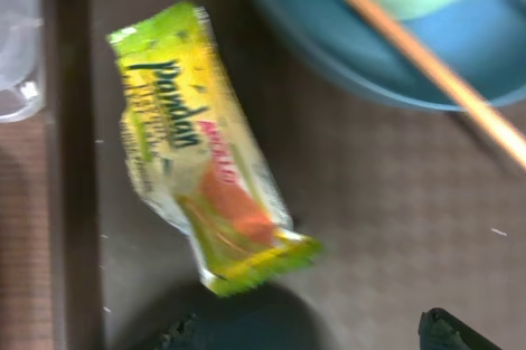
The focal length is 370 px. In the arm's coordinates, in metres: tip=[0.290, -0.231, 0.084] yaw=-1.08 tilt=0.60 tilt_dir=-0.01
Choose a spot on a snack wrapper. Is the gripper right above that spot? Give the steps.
Snack wrapper: pixel (199, 173)
Going straight down, the gripper lands at: (257, 287)
Offset right in the image ≈ -0.025 m
Offset up in the image ≈ 0.051 m
Image right, in the arm's axes = (cos(yaw), sin(yaw)) = (cos(-1.08), sin(-1.08)) = (0.471, -0.882)
Image up, in the arm's axes = (-sin(yaw), cos(yaw)) = (0.882, 0.471)
Move = offset right · image right + offset up · image up = -0.025 · (0.471, -0.882) + 0.051 · (0.882, 0.471) = (0.033, 0.046) m
Target = tip + move = (0.290, -0.231) + (0.033, 0.046) = (0.323, -0.185) m
Length of the move = √(0.033² + 0.046²) = 0.057 m
Lined up (within 0.02 m)? 0.057 ≥ 0.02, so no
